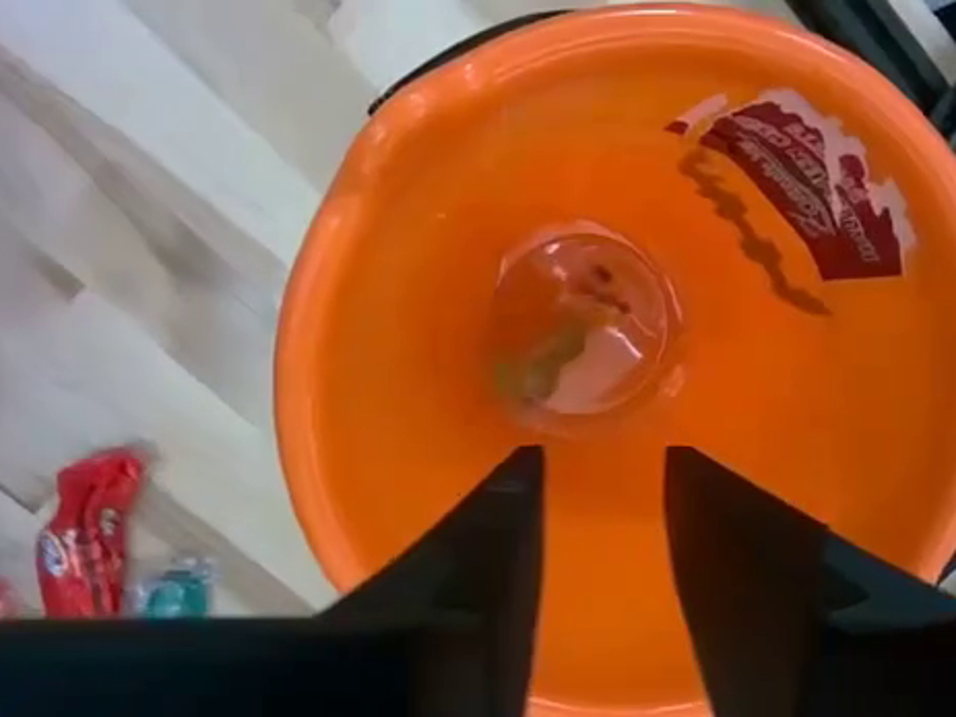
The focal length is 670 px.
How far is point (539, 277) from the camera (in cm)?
26.1
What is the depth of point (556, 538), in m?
0.223
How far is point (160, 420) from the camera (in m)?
0.268
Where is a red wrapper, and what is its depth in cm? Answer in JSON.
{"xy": [79, 546], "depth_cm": 25.7}
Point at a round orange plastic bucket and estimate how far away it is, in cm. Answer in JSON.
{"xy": [672, 131], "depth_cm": 18.6}
